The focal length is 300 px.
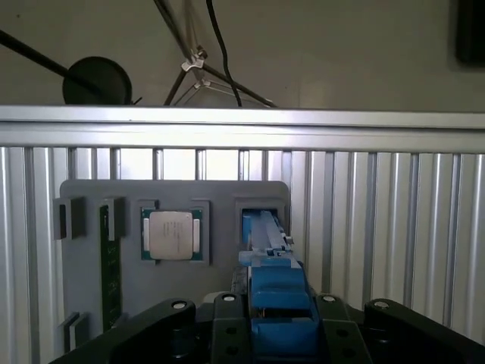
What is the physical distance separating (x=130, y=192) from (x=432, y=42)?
1.267 metres

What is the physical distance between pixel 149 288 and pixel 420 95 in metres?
1.188

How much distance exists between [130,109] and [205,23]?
0.946m

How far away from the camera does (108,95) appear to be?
39.96 inches

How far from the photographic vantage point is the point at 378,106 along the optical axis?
1093 mm

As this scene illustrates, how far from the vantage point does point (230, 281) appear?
0.891 feet

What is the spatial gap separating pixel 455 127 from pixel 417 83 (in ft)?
3.219

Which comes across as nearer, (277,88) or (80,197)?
(80,197)

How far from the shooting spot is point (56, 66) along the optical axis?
2.671ft

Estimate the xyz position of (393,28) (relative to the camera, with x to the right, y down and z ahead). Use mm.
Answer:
(554, -577, 1091)

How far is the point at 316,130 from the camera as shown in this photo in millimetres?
278

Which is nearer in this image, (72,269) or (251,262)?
(251,262)

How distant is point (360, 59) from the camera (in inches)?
42.91

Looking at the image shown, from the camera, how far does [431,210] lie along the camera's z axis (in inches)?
11.18

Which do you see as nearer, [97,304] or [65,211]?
[65,211]

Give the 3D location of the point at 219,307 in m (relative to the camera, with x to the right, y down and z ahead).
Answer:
(-0.008, 0.043, 0.106)

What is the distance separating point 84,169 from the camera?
27.3cm
